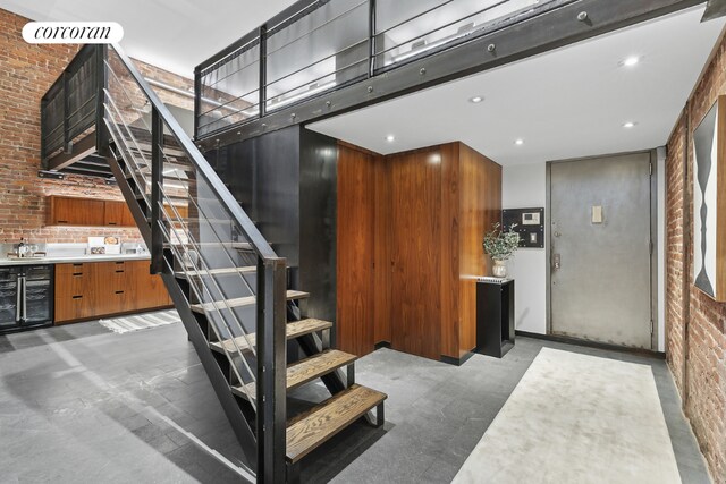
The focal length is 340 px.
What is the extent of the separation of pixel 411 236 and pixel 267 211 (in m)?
1.63

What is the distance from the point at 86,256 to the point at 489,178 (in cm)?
608

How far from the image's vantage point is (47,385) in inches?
113

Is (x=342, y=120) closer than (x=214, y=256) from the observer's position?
No

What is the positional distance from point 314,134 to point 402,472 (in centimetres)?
277

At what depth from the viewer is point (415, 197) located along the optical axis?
153 inches

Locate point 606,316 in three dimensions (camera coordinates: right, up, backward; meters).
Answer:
(2.95, -0.91, -4.08)

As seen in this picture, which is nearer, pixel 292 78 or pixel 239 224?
pixel 239 224

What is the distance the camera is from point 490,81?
2.22m

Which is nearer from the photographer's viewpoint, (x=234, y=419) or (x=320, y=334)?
(x=234, y=419)

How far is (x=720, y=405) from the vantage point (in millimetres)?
1686

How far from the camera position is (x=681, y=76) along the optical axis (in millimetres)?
2121

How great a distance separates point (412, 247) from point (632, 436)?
2.40 m

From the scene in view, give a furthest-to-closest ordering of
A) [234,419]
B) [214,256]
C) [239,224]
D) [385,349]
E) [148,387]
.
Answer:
1. [385,349]
2. [148,387]
3. [214,256]
4. [234,419]
5. [239,224]

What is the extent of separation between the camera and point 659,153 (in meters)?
3.71

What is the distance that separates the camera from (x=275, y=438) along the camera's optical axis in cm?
161

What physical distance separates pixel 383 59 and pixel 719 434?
3.30 m

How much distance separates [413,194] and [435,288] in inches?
43.3

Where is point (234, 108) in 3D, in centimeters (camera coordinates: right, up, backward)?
(-178, 185, -465)

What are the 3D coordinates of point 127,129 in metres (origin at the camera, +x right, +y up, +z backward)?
(-2.02, 0.96, -2.89)

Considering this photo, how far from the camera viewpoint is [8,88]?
4.74 m

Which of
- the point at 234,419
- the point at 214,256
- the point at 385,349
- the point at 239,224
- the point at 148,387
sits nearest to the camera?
the point at 239,224

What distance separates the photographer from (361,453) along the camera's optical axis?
6.74ft
